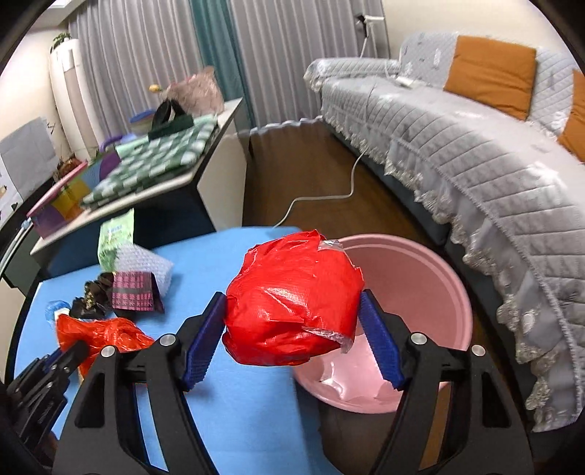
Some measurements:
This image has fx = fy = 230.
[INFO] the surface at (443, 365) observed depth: 5.7cm
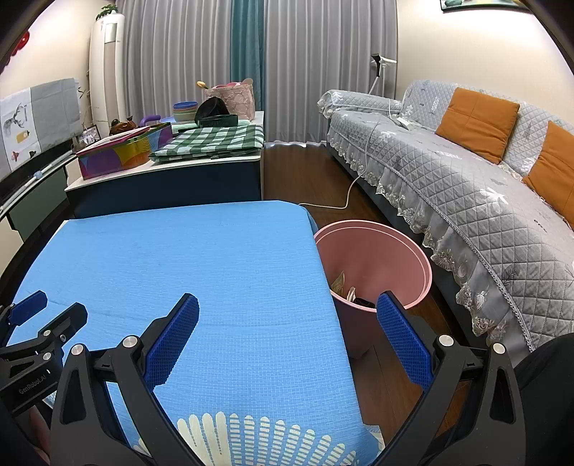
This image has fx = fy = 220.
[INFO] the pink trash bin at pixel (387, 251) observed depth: 47.8cm
